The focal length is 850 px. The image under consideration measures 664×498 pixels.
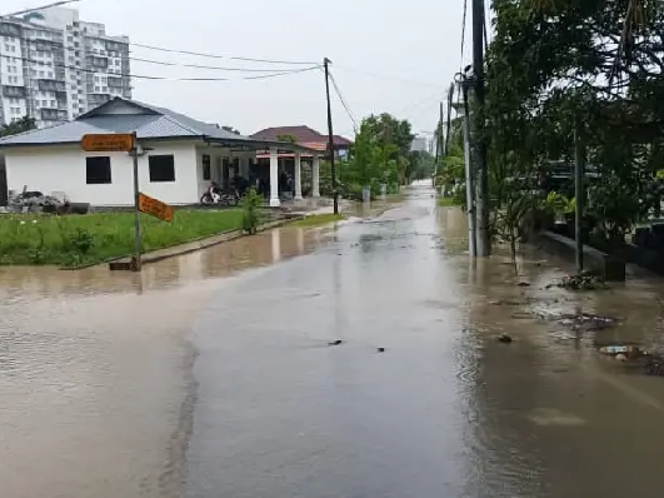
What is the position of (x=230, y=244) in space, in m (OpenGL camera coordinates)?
(-2.45, 0.11, -20.48)

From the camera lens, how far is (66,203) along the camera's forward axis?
105 feet

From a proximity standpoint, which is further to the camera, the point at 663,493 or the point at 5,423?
the point at 5,423

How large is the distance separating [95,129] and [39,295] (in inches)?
969

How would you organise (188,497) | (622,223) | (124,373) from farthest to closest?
(622,223)
(124,373)
(188,497)

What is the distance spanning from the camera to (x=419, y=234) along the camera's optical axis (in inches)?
900

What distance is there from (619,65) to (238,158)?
3164cm

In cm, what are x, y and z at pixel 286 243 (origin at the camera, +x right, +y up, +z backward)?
(-110, 14, -2079)

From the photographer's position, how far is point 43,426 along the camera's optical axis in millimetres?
5862

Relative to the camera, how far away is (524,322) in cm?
971

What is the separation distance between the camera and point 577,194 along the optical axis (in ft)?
41.5

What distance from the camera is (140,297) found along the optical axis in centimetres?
1193

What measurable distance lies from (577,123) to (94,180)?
83.9 ft

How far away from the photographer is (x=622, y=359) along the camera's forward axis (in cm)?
774

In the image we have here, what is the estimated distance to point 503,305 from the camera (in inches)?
426

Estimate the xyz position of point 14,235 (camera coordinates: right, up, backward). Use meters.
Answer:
(-6.67, 0.28, -17.45)

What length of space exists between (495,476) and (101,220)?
21.0m

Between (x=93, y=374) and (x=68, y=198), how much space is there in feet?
92.6

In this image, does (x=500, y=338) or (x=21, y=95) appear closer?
(x=500, y=338)

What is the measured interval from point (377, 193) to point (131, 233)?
3308 centimetres

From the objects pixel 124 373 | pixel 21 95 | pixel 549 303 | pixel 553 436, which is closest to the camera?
pixel 553 436

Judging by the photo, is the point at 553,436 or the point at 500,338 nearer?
the point at 553,436

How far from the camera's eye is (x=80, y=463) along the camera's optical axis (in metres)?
5.10
